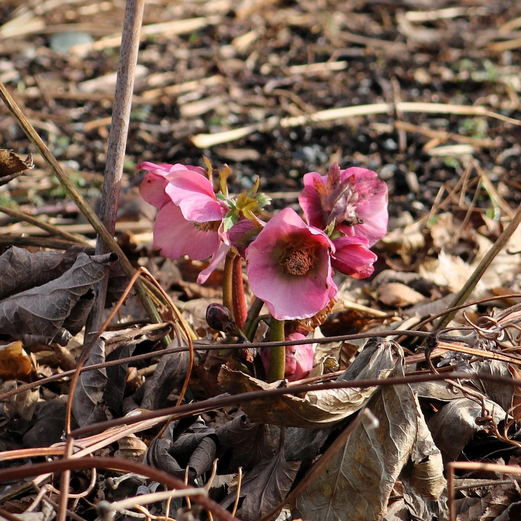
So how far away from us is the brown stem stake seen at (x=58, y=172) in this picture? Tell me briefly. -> The brown stem stake seen at (x=58, y=172) sits about 51.3 centimeters away.
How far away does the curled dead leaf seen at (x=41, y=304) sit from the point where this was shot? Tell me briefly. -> Somewhere near 49.3 centimeters.
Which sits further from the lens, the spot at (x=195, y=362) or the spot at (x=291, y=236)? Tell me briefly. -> The spot at (x=195, y=362) is the more distant one.
